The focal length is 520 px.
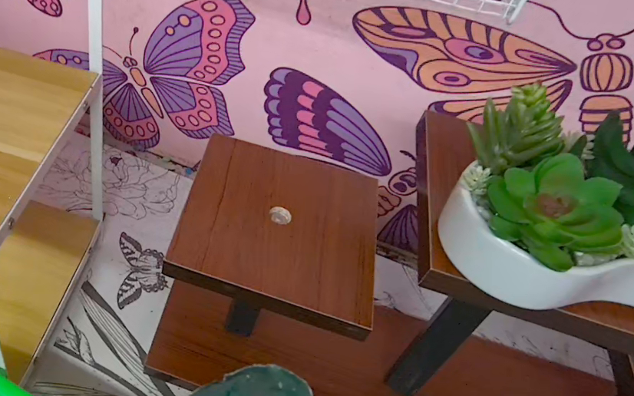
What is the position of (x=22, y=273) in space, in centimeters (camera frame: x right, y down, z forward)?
(-28.0, 6.7, 44.2)

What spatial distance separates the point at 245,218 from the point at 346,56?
0.239 m

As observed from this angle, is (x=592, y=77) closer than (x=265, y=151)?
No

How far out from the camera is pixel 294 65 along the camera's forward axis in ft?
1.934

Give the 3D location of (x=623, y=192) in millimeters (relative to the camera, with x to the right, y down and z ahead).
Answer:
(139, -1, 315)

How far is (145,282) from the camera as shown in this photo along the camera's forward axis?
527 millimetres

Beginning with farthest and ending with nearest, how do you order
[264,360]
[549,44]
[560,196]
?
[549,44] → [264,360] → [560,196]

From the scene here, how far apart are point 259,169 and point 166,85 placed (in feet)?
0.806

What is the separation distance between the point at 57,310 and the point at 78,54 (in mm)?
335

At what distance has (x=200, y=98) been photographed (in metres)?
0.626

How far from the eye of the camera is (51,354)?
0.437 m

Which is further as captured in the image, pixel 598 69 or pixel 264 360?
pixel 598 69

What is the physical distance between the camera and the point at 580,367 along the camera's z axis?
638mm

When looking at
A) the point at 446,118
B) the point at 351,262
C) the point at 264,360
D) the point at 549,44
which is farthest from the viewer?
the point at 549,44

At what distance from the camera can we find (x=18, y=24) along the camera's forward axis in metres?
0.606

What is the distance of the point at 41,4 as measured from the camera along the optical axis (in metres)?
0.587

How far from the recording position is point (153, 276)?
53.6 cm

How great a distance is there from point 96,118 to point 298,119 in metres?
0.256

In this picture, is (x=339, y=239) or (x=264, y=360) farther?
(x=264, y=360)

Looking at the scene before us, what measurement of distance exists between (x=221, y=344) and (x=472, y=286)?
25.3 centimetres

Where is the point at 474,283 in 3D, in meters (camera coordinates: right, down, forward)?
(0.079, 0.045, 0.325)

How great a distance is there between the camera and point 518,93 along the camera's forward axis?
0.339 metres

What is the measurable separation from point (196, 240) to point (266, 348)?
177mm
